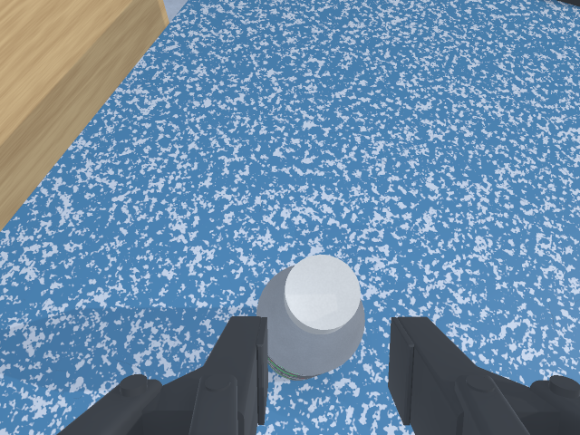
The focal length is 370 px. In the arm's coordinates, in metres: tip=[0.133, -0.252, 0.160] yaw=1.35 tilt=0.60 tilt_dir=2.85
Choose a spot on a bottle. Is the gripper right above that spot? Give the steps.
Bottle: pixel (314, 310)
Going straight down, the gripper lands at: (304, 369)
Gap right in the image ≈ 0.001 m
Gap up in the image ≈ 0.019 m
Image right, in the arm's axes = (cos(yaw), sin(yaw)) = (cos(1.35), sin(1.35)) = (0.219, 0.976)
Image up, in the arm's axes = (-sin(yaw), cos(yaw)) = (-0.976, 0.219)
Move = gap right · image right + gap up · image up = 0.001 · (0.219, 0.976) + 0.019 · (-0.976, 0.219) = (-0.018, 0.005) m
Goal = tip + move = (0.133, -0.252) + (-0.018, 0.005) = (0.115, -0.247) m
Length of the move = √((-0.018)² + 0.005²) = 0.019 m
Lined up (within 0.02 m)? 0.019 < 0.02, so yes
